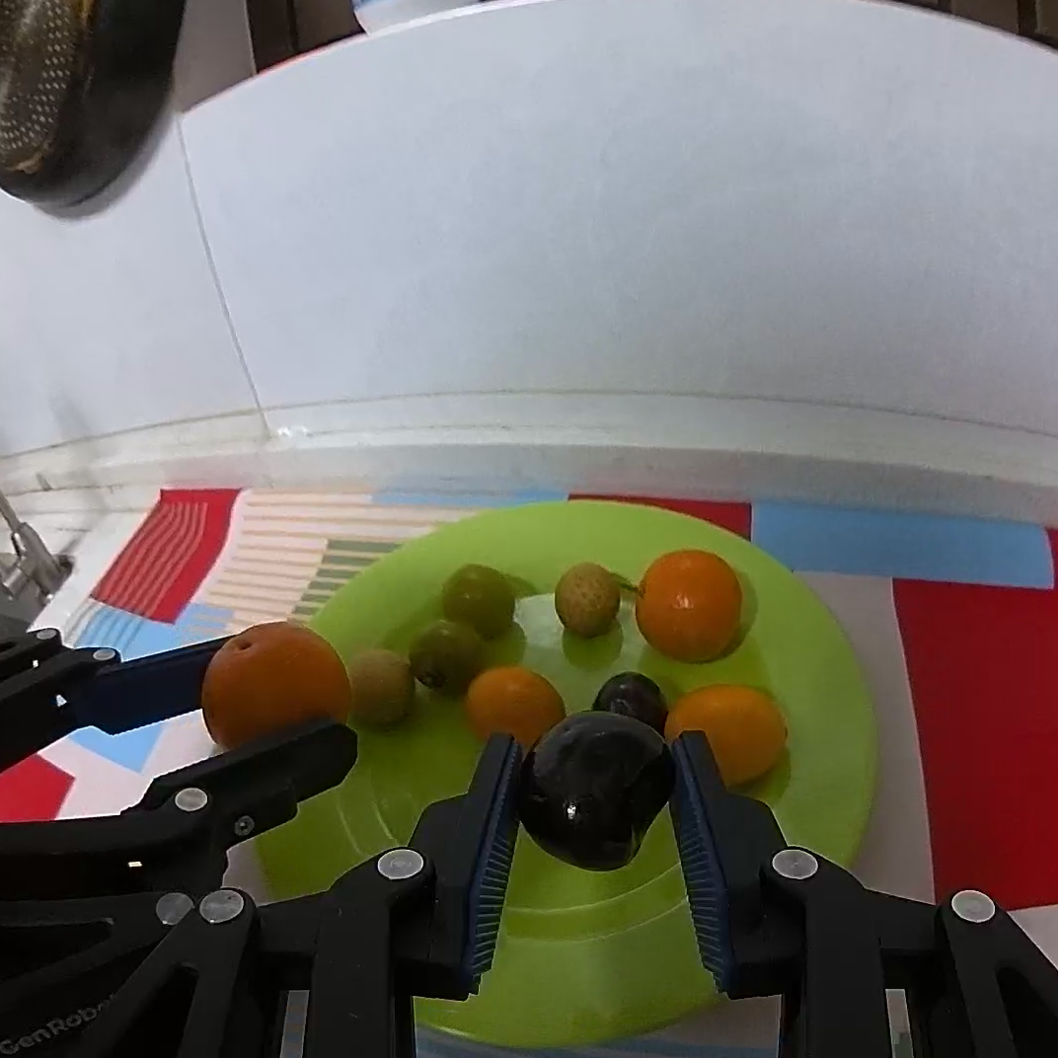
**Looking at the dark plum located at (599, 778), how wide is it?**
It measures about 2.6 cm.

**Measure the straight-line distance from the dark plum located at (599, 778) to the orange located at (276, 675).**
About 8.5 cm.

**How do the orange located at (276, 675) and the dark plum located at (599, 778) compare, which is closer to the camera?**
It's the dark plum.

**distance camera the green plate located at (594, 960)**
Close to 14.4 cm.

